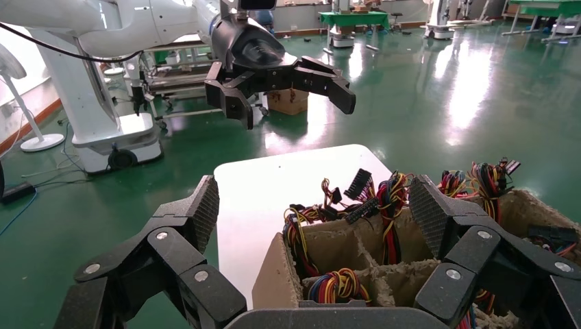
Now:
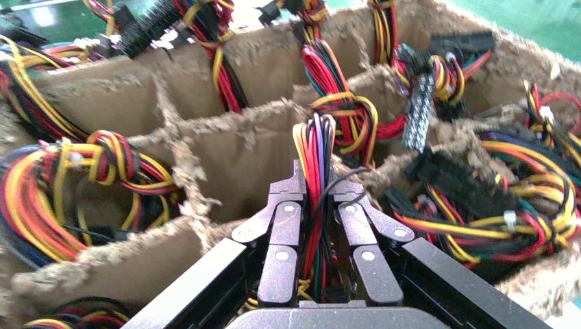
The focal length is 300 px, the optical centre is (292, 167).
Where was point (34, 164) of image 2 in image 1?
[331, 286]
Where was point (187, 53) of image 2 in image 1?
[373, 220]
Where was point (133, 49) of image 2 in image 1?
[353, 220]
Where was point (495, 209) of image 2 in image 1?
out of view
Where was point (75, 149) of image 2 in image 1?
[341, 278]
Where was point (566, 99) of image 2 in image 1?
out of view
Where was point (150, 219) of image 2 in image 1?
hidden
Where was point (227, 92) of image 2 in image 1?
[390, 243]
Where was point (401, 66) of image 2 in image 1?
hidden
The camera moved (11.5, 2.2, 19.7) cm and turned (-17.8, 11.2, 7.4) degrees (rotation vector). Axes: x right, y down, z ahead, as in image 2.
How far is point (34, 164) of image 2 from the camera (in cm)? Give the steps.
Match in image 1: (331, 286)
Lens distortion: small
With the camera's turn undone = (331, 286) rotated by (17.8, -11.2, -7.4) degrees = (279, 185)
Disparity in x = 279 - 34 = 245 px
Pixels from centre = 279 - 292 = -13 px
Depth = (focal length * move right - pixels from centre * move ahead) / disparity = (300 * 11.5 - (-13) * 19.7) / 245 = (3450 - (-256.1)) / 245 = 3706.1 / 245 = 15.1 cm
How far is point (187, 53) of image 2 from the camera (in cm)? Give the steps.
Match in image 1: (373, 220)
Lens distortion: small
With the camera's turn undone = (373, 220) rotated by (17.8, -11.2, -7.4) degrees = (312, 119)
Disparity in x = 312 - 187 = 125 px
Pixels from centre = 312 - 292 = 20 px
Depth = (focal length * move right - pixels from centre * move ahead) / disparity = (300 * 11.5 - 20 * 19.7) / 125 = (3450 - 394) / 125 = 3056 / 125 = 24.4 cm
